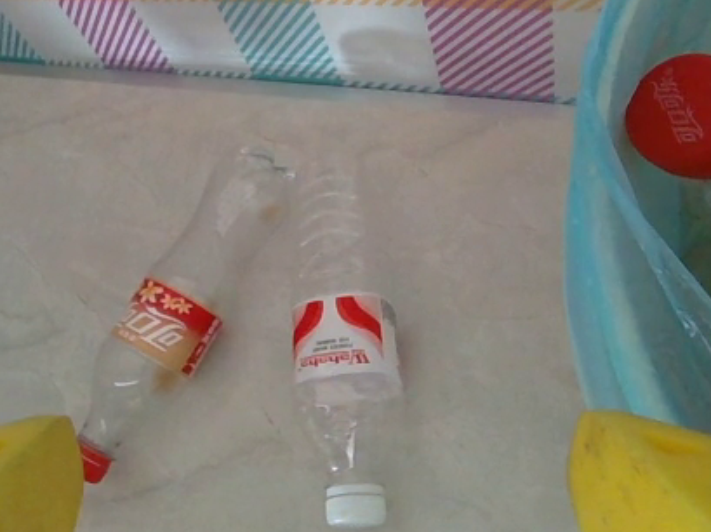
(1) Nudging the bin at column 635, row 242 so it sits further from the image's vertical centre line means moving it which way, right or left? Return JSON.
Solution: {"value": "right"}
(2) Quick one: tapping the red-capped bottle at column 697, row 115 to move it farther from the white-capped bottle at column 346, row 355. right or left side, as seen in the image? Return JSON.
Solution: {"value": "left"}
(3) Which fits the blank to make this false, closer to or farther from: 'the white-capped bottle at column 346, row 355 is ___ the camera than the red-capped bottle at column 697, row 115'? Return JSON.
Solution: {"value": "closer to"}
(4) If this photo were flipped vertically, top to bottom, would the white-capped bottle at column 346, row 355 be on the left or right side of the red-capped bottle at column 697, row 115? Return JSON.
Solution: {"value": "left"}
(5) Suppose the bin at column 635, row 242 and a cup placed at the exact middle of the image trade positions. Which way does the cup travel, right or left? Return JSON.
Solution: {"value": "right"}
(6) To drag the red-label bottle at column 167, row 325 away from the centre of the photo, which way should it be pulled, right or left? Return JSON.
Solution: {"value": "left"}
